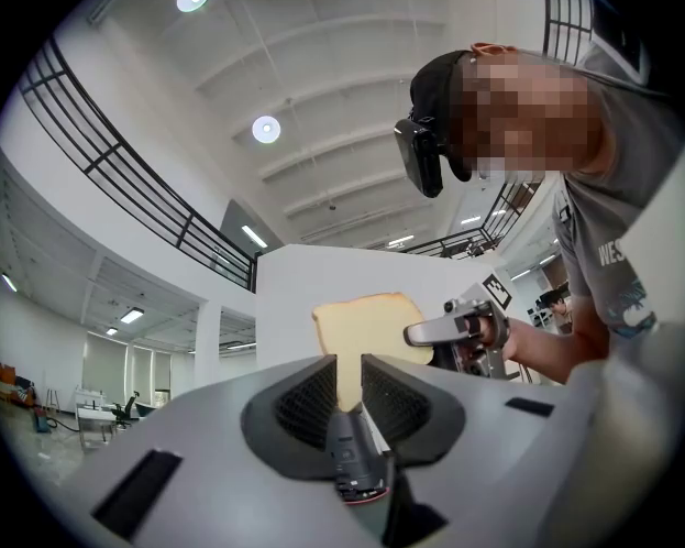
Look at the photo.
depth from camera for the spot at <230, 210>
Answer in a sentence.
I'd say 4.18 m.
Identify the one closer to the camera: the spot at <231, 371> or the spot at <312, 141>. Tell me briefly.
Closer: the spot at <312, 141>
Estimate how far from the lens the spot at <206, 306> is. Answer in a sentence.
I'd say 1.86 m.
